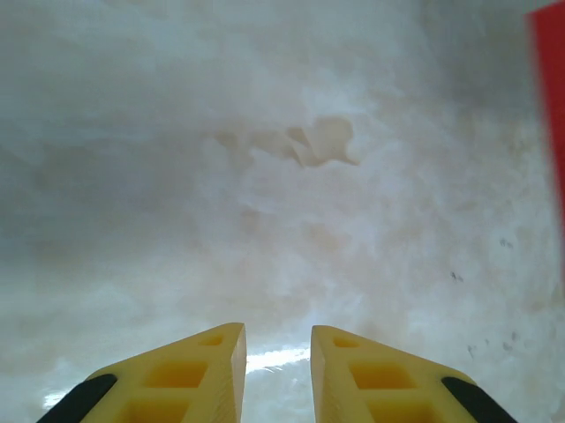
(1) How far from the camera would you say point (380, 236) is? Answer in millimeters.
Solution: 201 mm
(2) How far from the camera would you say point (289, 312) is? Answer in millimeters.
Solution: 179 mm
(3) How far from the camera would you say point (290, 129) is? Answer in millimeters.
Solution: 176 mm
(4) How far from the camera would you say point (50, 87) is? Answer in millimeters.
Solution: 135 mm
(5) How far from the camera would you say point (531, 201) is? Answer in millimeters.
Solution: 256 mm
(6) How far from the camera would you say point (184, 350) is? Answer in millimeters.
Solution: 74 mm
